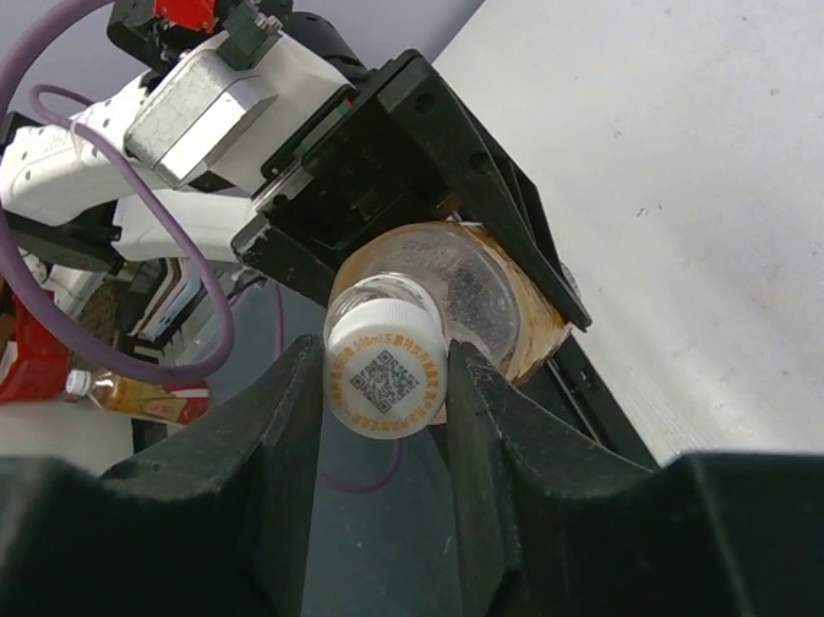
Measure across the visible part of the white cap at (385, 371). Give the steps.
Real span ≈ 3.2 cm
Edge pixels: (385, 298), (385, 438)
Span in the image = 438 − 298 = 140 px
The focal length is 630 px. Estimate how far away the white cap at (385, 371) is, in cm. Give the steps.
Distance from the camera = focal length × real span ÷ span in the image = 630 × 3.2 ÷ 140 = 14.4 cm
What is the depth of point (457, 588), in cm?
53.5
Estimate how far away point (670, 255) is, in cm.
49.5
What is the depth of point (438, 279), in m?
0.194
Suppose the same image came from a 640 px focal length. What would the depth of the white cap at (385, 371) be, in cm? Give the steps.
Distance from the camera = focal length × real span ÷ span in the image = 640 × 3.2 ÷ 140 = 14.6 cm
